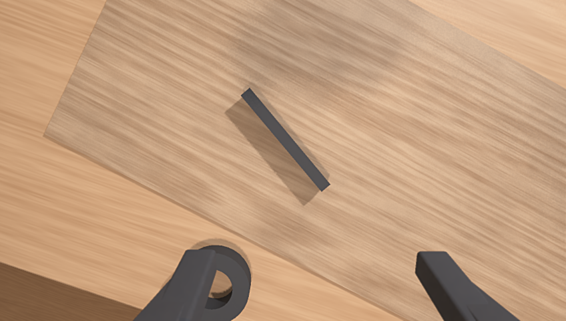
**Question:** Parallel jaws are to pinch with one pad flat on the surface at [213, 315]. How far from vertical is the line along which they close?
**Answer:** 0 degrees.

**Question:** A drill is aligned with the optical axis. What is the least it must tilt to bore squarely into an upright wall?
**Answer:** 85 degrees.

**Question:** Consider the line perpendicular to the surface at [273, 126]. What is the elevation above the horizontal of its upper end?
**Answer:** 90 degrees.

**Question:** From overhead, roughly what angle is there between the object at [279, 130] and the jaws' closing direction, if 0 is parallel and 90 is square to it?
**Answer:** 50 degrees.

